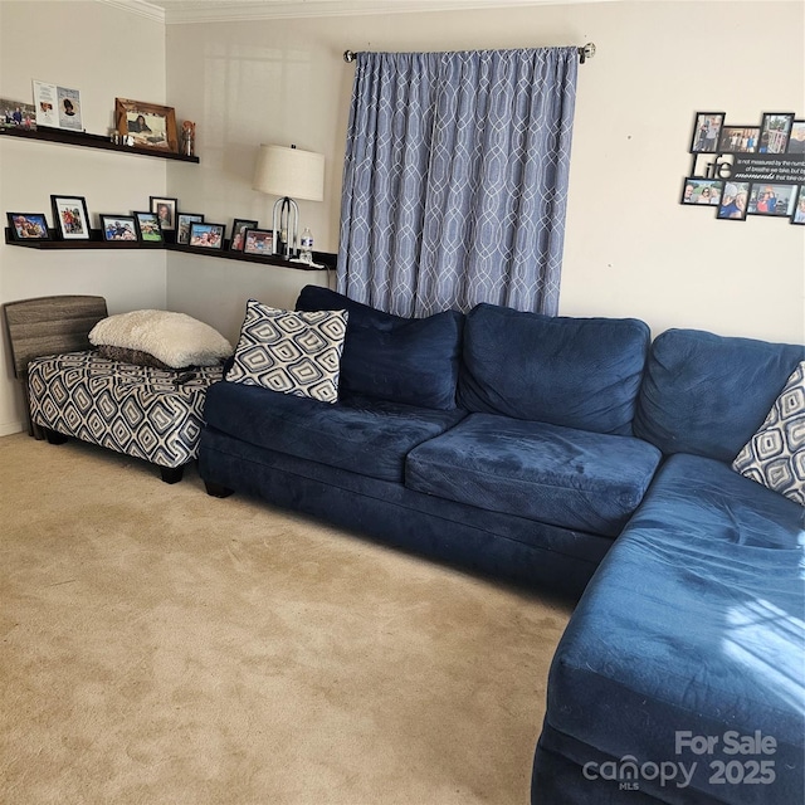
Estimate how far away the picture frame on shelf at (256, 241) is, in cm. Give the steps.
Edges: (244, 242), (273, 242)
Real size ~ 16.3 cm
Size in the image = 273 - 244 = 29 px
Focal length ~ 720 px
Distance = focal length * real size / size in the image = 720 * 16.3 / 29 = 404.7 cm
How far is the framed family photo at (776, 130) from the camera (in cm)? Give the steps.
Edges: (776, 112), (776, 154)
Real size ~ 16.2 cm
Size in the image = 154 - 112 = 42 px
Distance = focal length * real size / size in the image = 720 * 16.2 / 42 = 277.7 cm
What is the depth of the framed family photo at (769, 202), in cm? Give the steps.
Edges: (748, 200), (795, 200)
Real size ~ 18.4 cm
Size in the image = 795 - 748 = 47 px
Distance = focal length * real size / size in the image = 720 * 18.4 / 47 = 281.9 cm
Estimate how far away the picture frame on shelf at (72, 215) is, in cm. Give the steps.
Edges: (70, 196), (70, 240)
Real size ~ 23.6 cm
Size in the image = 240 - 196 = 44 px
Distance = focal length * real size / size in the image = 720 * 23.6 / 44 = 386.2 cm
